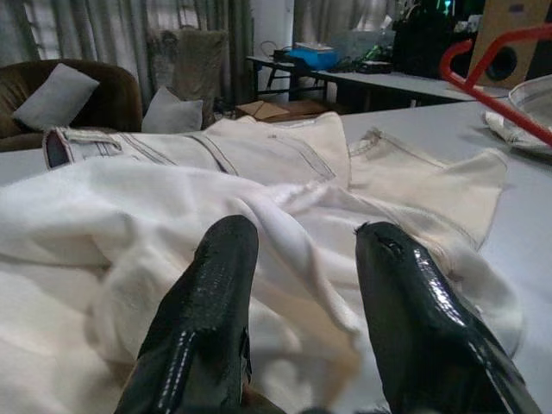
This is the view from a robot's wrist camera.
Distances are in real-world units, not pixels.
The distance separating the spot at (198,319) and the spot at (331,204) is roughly 19.4 cm.
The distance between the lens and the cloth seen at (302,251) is 12.6 cm.
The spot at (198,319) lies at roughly 6.0 cm from the camera.
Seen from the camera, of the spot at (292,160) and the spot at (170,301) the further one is the spot at (292,160).
